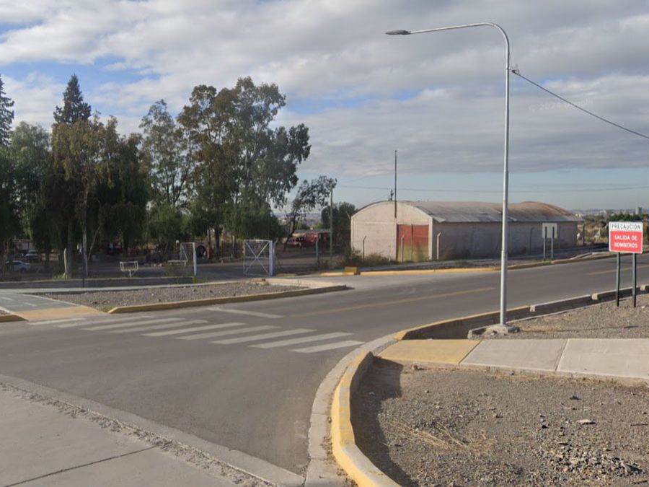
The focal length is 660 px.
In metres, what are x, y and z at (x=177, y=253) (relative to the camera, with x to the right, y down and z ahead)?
(-12.82, 0.88, 56.95)

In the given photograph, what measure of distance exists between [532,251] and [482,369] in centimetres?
4363

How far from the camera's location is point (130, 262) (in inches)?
1865

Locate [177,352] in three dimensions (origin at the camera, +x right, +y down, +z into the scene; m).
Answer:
(-2.55, 1.89, 11.37)

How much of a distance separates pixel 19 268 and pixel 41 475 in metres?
44.3

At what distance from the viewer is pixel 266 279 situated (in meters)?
27.3

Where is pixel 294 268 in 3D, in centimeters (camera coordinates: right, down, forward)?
(-197, 161, 4306)

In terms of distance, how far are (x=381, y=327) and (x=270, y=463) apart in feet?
30.6

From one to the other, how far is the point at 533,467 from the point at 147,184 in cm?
4144

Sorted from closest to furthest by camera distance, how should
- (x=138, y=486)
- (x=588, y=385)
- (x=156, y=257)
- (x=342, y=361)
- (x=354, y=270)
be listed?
(x=138, y=486) < (x=588, y=385) < (x=342, y=361) < (x=354, y=270) < (x=156, y=257)

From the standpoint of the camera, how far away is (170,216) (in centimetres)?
5620

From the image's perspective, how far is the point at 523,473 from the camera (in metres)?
5.16

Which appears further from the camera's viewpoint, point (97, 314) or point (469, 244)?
point (469, 244)

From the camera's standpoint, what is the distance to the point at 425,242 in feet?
148

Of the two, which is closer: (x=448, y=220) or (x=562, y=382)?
(x=562, y=382)

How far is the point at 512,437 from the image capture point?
240 inches

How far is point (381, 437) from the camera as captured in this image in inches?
245

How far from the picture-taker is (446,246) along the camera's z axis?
44.9m

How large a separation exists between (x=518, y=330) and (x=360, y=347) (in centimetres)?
353

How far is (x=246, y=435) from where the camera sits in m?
6.59

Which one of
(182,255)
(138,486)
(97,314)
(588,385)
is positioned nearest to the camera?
(138,486)

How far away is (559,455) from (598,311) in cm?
1170

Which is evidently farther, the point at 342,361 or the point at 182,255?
the point at 182,255
